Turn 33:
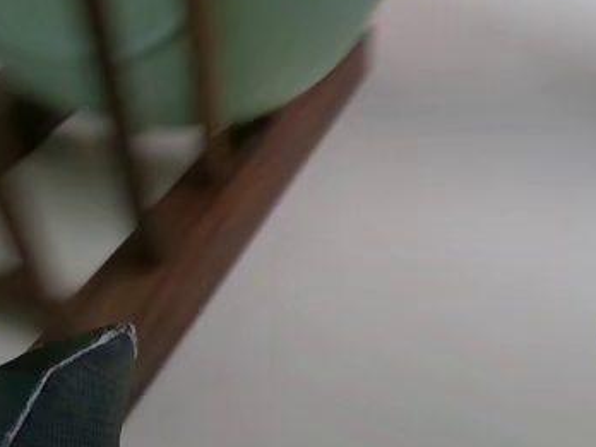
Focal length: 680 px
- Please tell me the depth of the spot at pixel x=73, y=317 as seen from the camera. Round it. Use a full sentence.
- The distance between the lens and the spot at pixel x=73, y=317 is 0.18 m.
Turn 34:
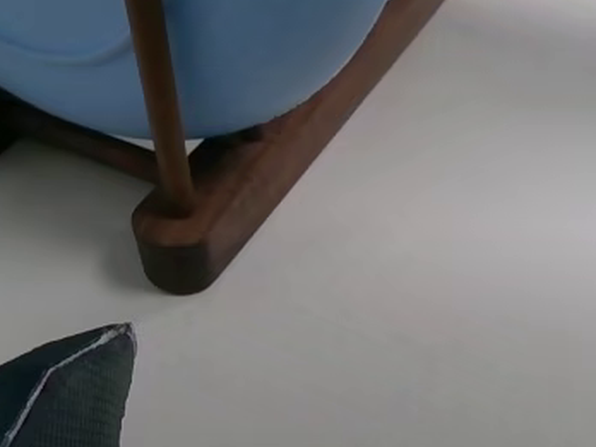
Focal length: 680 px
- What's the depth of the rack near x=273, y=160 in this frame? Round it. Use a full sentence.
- The z-distance from the camera to the rack near x=273, y=160 is 0.20 m.
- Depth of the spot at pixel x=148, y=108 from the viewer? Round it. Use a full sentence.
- Along the camera's viewing axis, the spot at pixel x=148, y=108 is 0.16 m out.
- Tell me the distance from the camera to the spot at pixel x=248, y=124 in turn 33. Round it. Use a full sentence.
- From the lens, the spot at pixel x=248, y=124 in turn 33 is about 0.23 m away.
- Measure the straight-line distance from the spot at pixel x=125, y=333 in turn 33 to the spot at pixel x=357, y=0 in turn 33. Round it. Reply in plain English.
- Straight-line distance, the spot at pixel x=125, y=333 in turn 33 to the spot at pixel x=357, y=0 in turn 33: 0.12 m.
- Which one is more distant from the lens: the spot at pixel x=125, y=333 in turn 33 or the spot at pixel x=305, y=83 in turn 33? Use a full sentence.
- Of the spot at pixel x=125, y=333 in turn 33 and the spot at pixel x=305, y=83 in turn 33, the one sitting further away is the spot at pixel x=305, y=83 in turn 33.
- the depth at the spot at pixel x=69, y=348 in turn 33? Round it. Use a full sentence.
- From the lens, the spot at pixel x=69, y=348 in turn 33 is about 0.08 m away.
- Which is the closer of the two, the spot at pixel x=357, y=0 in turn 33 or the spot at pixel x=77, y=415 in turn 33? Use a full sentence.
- In the depth comparison of the spot at pixel x=357, y=0 in turn 33 and the spot at pixel x=77, y=415 in turn 33, the closer one is the spot at pixel x=77, y=415 in turn 33.
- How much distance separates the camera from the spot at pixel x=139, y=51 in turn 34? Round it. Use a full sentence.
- By my estimate, the spot at pixel x=139, y=51 in turn 34 is 0.15 m from the camera.
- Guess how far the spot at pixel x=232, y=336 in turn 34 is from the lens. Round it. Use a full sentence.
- The z-distance from the camera to the spot at pixel x=232, y=336 in turn 34 is 0.18 m.
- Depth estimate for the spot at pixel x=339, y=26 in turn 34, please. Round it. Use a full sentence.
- The camera is separated from the spot at pixel x=339, y=26 in turn 34 by 0.15 m.
